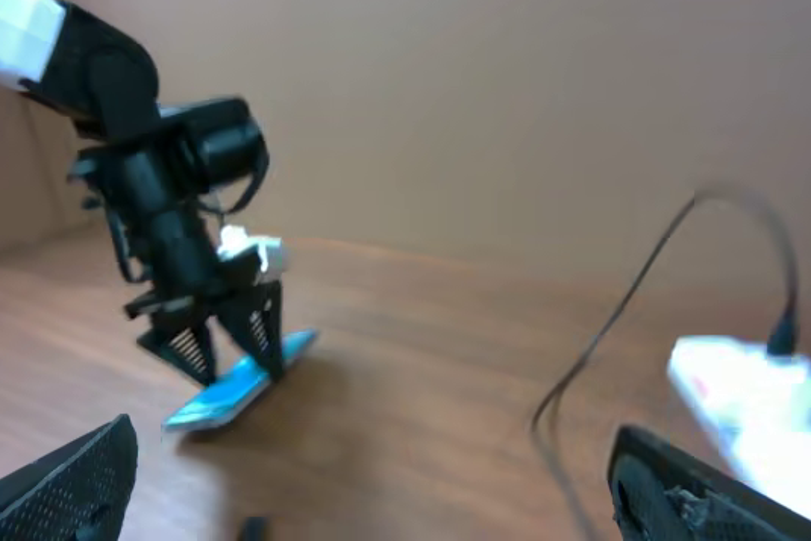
Prompt: If I wanted my jaws lined up with the blurred socket at (758, 393), how far would I slide sideways (centimetres)?
Response: Right by 23.8 centimetres.

Prompt: How far ahead of the fingertips, along the gripper's axis, is the blurred socket at (758, 393) (centimetres)?
Response: 17.3 centimetres.

Prompt: Is the phone at (235, 385) positioned to the left or right of the gripper in this frame?
Response: Left.

Prompt: How far must the jaws travel forward to reach the level of the phone at (235, 385) (centimetres)?
Response: 24.0 centimetres.

